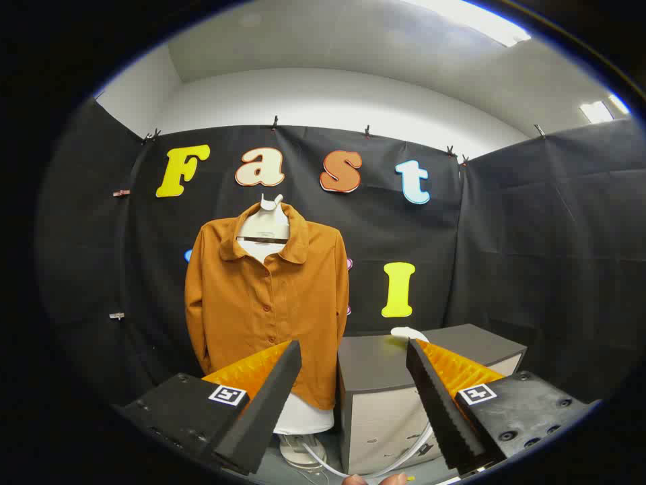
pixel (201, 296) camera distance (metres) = 0.49
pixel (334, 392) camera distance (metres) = 0.46
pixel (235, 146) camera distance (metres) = 0.92
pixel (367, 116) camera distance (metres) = 1.07
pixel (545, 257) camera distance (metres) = 0.57
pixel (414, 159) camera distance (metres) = 1.06
